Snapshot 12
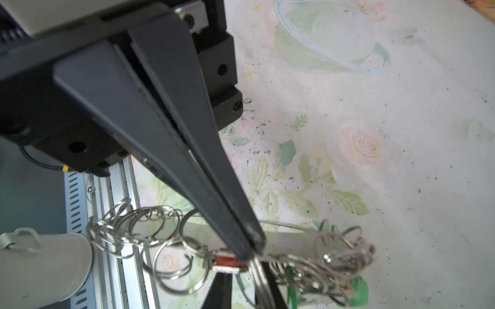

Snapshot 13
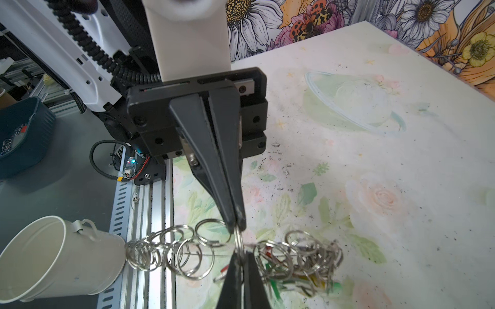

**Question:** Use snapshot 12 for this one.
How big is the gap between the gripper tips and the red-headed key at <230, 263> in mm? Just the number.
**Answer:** 17

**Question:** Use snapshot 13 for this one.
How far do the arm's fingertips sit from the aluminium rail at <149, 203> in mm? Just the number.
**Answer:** 342

